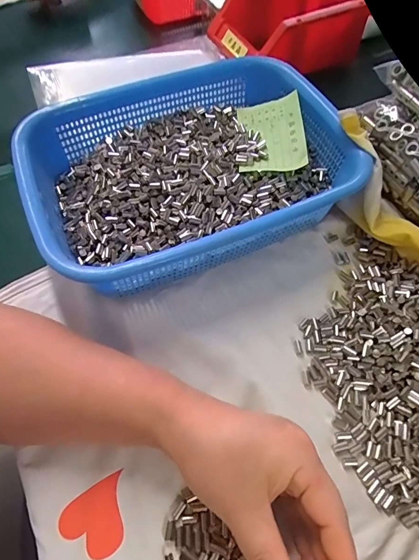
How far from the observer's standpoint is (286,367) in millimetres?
292

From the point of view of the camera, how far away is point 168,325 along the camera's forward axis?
298 millimetres

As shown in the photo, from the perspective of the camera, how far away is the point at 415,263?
1.049ft

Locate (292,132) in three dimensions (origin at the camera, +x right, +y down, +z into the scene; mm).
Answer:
(81, -145, 353)

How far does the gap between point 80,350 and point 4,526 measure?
0.253 metres

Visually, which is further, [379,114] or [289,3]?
[289,3]

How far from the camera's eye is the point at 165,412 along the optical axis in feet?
0.694

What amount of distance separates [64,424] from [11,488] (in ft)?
0.727

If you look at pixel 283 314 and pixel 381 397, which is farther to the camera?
pixel 283 314

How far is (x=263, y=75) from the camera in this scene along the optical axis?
0.375 metres

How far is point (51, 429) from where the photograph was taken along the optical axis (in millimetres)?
232

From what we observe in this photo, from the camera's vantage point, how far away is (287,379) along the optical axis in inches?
11.30

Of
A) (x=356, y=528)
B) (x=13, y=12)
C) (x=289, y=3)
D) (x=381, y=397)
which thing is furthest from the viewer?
(x=13, y=12)

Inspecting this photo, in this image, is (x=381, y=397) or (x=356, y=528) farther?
(x=381, y=397)

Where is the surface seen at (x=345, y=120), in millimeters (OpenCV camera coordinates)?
(117, -137, 311)

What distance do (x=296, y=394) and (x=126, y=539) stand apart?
153mm

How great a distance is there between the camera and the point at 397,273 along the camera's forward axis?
324mm

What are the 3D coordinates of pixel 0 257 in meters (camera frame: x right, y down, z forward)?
(-0.203, -0.022, 0.346)

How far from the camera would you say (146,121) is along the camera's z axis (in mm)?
378

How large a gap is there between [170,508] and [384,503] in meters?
0.144

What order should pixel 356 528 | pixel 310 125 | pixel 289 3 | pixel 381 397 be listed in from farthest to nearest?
pixel 289 3 > pixel 310 125 > pixel 381 397 > pixel 356 528

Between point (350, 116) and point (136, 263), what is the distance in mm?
221

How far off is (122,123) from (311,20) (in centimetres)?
24.4
